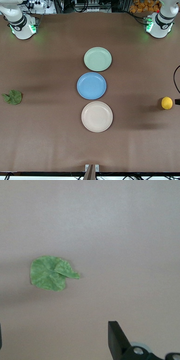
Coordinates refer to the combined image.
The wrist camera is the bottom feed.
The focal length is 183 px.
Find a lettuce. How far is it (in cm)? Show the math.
Pixel: (50, 273)
Edge pixels: (30, 269), (79, 277)
Size in the image = sqrt((79 - 30)^2 + (277 - 269)^2) = 50 px
True size ≈ 14.5 cm
Depth = focal length * true size / size in the image = 183 * 14.5 / 50 = 53.1 cm
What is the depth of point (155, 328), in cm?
57.0
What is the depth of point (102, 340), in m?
0.565
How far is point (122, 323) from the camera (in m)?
0.562
